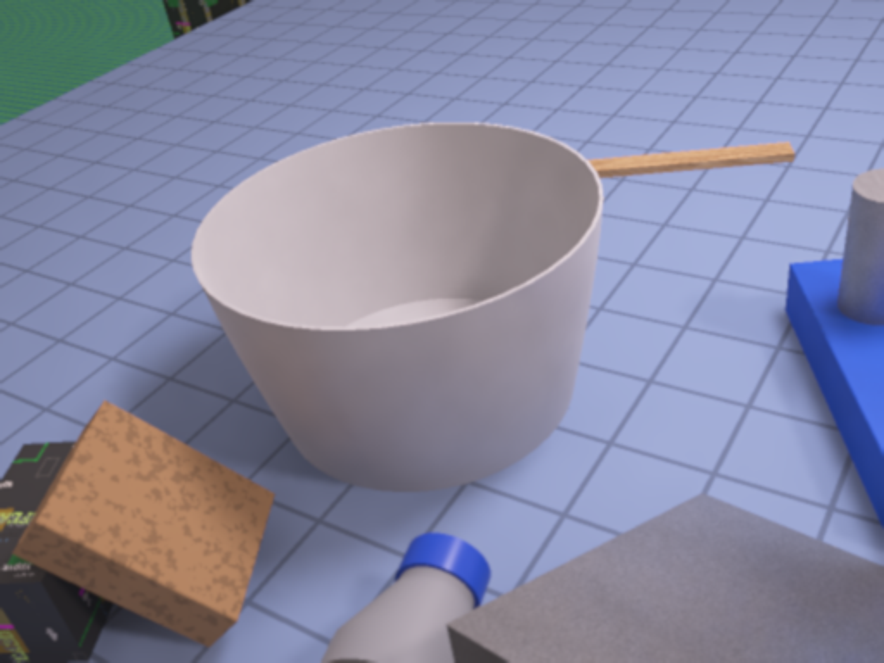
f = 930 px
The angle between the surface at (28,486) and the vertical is 90°.
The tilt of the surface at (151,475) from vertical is 45°.
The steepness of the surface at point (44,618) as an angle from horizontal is 90°.
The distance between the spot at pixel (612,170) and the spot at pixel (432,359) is 294 mm.
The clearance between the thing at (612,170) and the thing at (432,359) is 139 mm.
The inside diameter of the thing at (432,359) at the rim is 165 mm.
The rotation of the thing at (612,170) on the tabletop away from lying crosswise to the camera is 5°.
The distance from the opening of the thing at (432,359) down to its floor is 91 mm.
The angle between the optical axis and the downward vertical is 55°.
